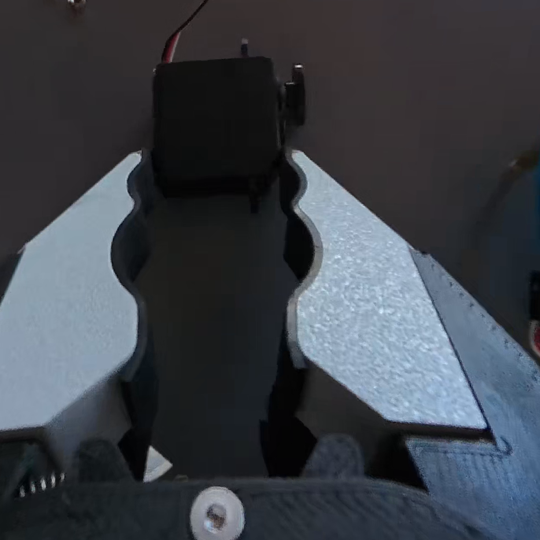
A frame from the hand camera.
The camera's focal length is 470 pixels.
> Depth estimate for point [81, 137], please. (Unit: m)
0.158 metres
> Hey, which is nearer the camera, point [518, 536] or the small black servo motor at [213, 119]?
Point [518, 536]
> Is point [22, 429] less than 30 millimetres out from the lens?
No
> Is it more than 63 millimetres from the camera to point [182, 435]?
Yes
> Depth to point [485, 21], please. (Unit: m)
0.163 metres
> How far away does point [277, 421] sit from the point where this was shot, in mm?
150 millimetres
